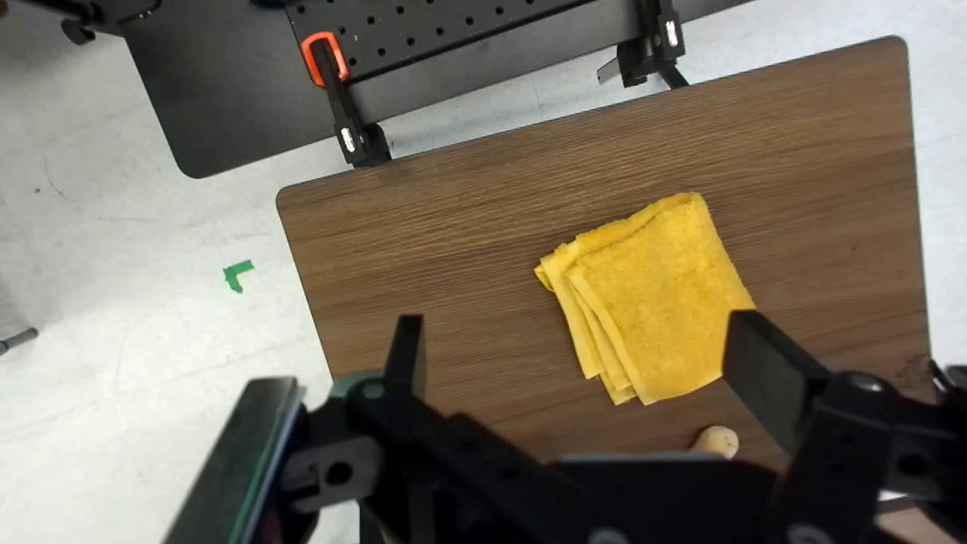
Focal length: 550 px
the towel seen at (656, 288) how wide
Options: 35.5 cm | 70.7 cm | 17.9 cm | 140.8 cm
17.9 cm

Depth estimate for the towel seen at (656, 288), please.
Options: 55.7 cm | 115.6 cm
55.7 cm

